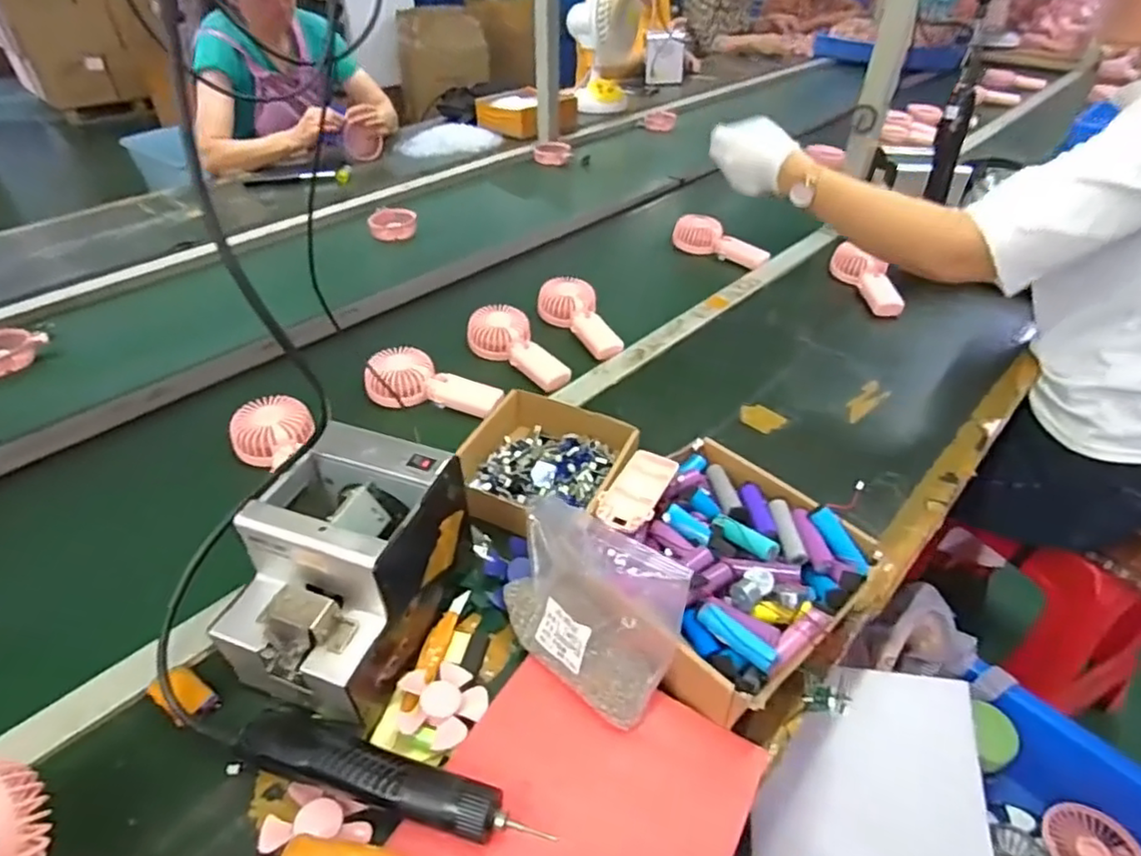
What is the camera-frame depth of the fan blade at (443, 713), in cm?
51.3
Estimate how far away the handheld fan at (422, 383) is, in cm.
83.0
